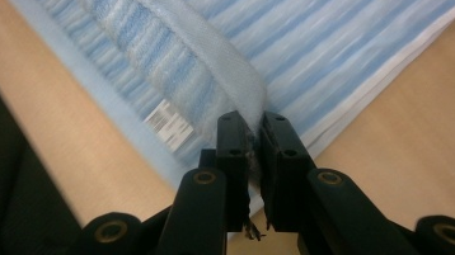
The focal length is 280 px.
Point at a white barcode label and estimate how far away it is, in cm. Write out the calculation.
Position in the image: (170, 126)
Opposite edges: (154, 110), (185, 141)
Span in the image = √((185 − 154)² + (141 − 110)²) = 44 px
Physical span ≈ 2.5 cm
Depth = focal length × physical span / span in the image = 280 × 2.5 / 44 = 15.9 cm
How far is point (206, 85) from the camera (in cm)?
14.0
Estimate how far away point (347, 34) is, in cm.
18.3
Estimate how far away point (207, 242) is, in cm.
5.2
